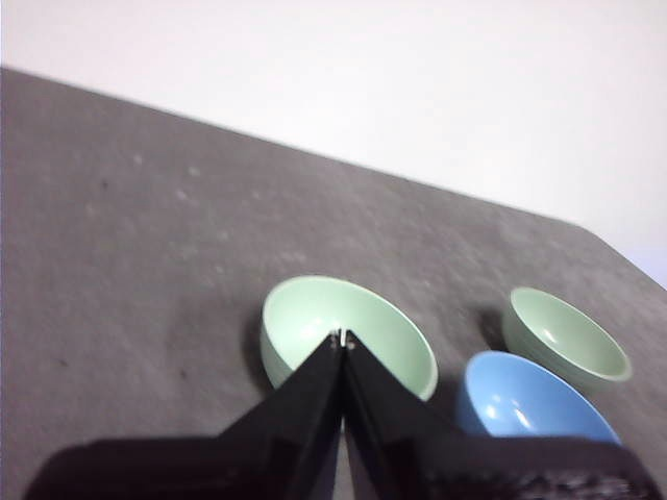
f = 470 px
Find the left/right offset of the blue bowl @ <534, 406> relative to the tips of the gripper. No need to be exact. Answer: 0.17 m to the right
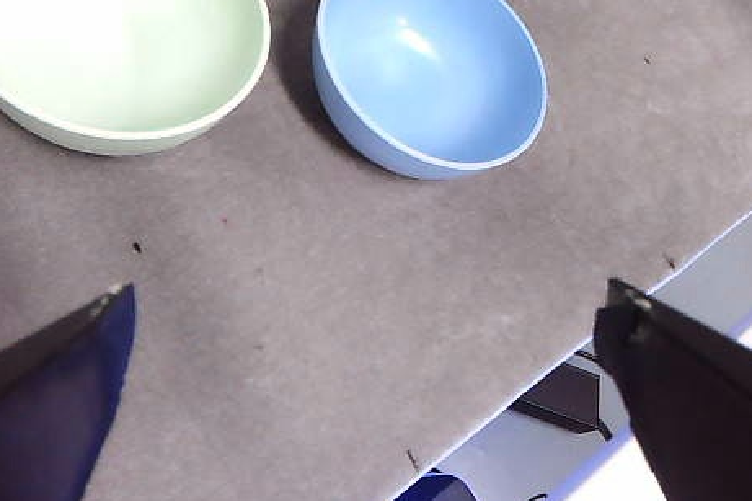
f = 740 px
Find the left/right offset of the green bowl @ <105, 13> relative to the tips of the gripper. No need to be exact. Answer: 0.13 m to the left
